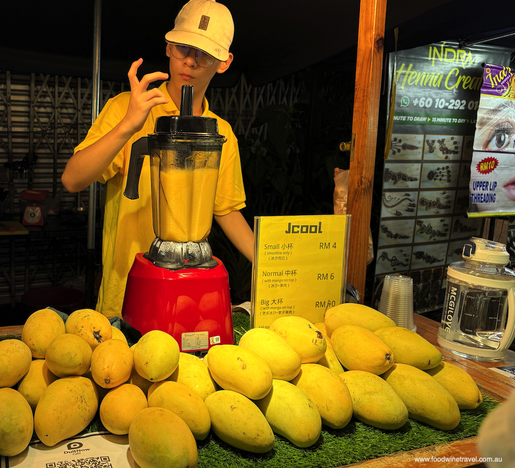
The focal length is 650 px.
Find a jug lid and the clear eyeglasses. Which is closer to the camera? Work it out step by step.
Jug lid: at (187, 121), depth ≈ 126.6 cm
Clear eyeglasses: at (198, 55), depth ≈ 153.8 cm
Compare the depths: 126.6 < 153.8
Closer: jug lid
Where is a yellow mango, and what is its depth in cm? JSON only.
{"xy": [423, 397], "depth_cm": 111.2}
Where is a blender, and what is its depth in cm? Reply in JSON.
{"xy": [179, 235], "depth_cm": 136.3}
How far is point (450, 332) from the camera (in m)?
1.438
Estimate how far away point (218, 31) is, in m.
1.529
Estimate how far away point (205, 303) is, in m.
1.288
